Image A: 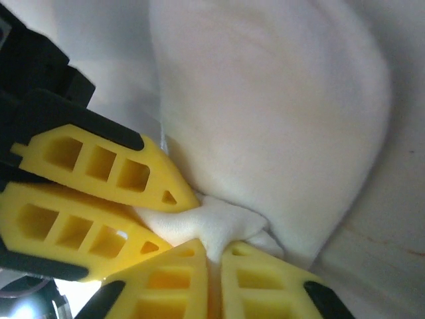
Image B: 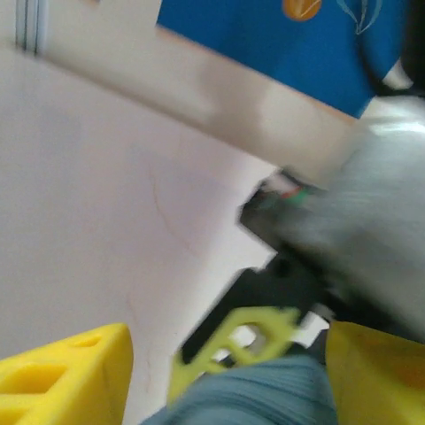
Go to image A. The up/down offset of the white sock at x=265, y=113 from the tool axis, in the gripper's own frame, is 4.6 cm up.
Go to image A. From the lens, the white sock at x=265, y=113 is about 8.9 cm away.
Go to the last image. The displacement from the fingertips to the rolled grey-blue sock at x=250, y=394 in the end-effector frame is 0.5 cm right, 0.6 cm down and 1.1 cm back.
